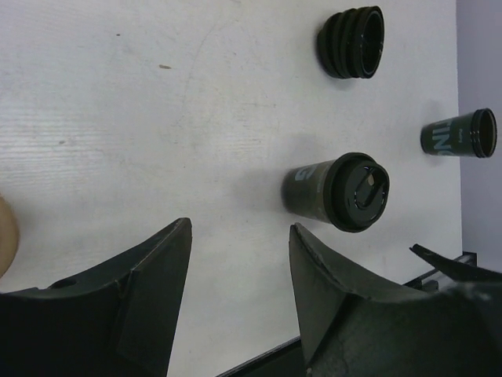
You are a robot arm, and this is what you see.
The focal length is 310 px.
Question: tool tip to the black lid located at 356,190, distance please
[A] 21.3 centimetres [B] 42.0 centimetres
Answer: [A]

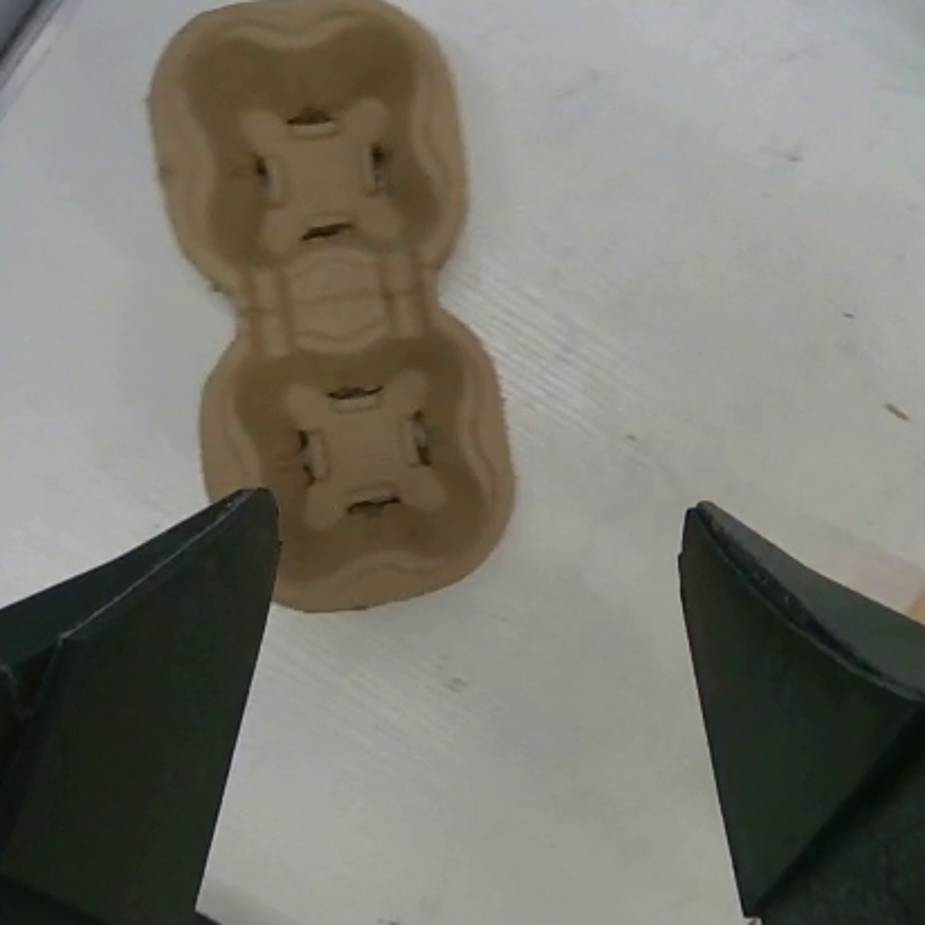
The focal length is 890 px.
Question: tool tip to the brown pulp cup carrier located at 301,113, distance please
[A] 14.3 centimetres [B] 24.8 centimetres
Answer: [B]

